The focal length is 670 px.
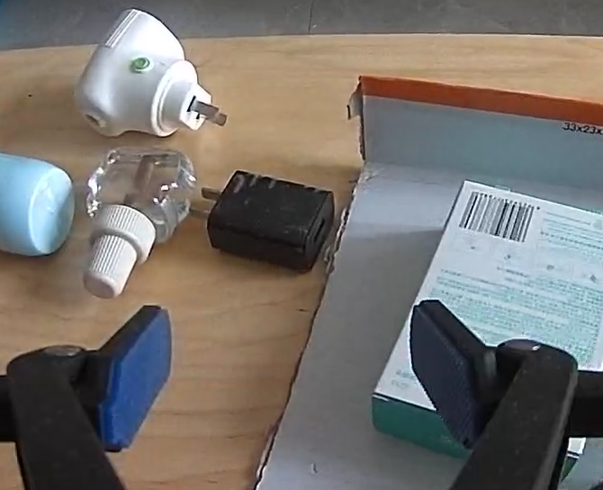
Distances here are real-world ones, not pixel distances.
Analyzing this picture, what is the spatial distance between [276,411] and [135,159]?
13.2 cm

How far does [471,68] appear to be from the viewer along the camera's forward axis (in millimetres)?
348

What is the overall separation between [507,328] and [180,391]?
0.392 ft

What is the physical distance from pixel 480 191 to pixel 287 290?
8.5 cm

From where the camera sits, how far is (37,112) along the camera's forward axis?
366 millimetres

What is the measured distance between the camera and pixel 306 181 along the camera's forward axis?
0.307 metres

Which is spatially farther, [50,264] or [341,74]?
[341,74]

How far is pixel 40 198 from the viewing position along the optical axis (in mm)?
270

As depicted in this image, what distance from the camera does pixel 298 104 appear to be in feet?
1.125

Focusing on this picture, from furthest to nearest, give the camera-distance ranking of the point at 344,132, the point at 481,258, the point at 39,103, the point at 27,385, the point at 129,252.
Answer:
the point at 39,103 → the point at 344,132 → the point at 129,252 → the point at 481,258 → the point at 27,385

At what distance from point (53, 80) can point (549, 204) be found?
0.980ft

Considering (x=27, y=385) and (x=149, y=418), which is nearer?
(x=27, y=385)

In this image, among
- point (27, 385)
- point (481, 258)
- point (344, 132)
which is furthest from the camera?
point (344, 132)

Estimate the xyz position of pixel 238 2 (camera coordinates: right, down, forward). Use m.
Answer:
(-0.113, -0.429, 1.139)

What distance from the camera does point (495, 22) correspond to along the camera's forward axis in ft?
3.361

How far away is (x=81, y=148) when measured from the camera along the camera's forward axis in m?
0.340

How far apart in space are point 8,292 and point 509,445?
0.857 feet

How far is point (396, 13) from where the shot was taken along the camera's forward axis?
1.066 metres

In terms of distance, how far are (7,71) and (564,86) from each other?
13.49 inches

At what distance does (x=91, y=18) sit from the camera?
1158 mm

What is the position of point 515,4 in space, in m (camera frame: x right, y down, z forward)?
(0.368, -0.402, 1.053)

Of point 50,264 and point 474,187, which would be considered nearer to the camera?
point 474,187

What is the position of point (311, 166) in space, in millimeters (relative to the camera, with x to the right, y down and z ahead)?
(5, -37, 314)
